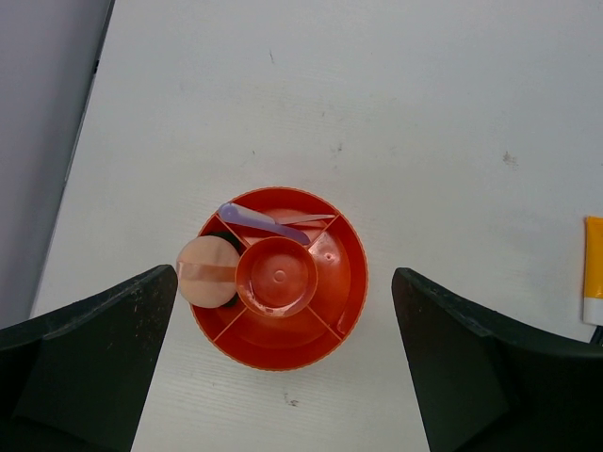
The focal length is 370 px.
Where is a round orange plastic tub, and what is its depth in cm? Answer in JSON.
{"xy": [311, 287], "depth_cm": 27.4}
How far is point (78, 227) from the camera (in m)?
0.39
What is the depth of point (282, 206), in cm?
32.3
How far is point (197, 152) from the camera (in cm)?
40.5
